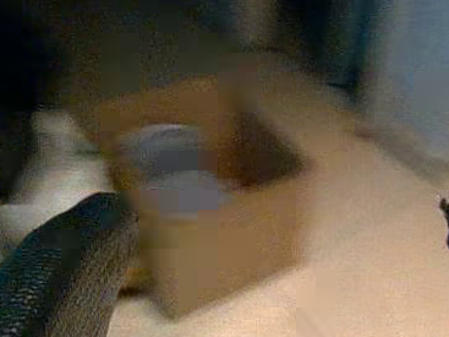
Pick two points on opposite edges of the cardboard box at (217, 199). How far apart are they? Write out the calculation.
Physical size ≈ 41.8 cm
Edges: (171, 86), (252, 282)
Size in the image = sqrt((252 - 171)^2 + (282 - 86)^2) = 212 px
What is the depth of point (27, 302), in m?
0.063
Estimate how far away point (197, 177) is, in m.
0.993
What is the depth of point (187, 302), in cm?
88.8
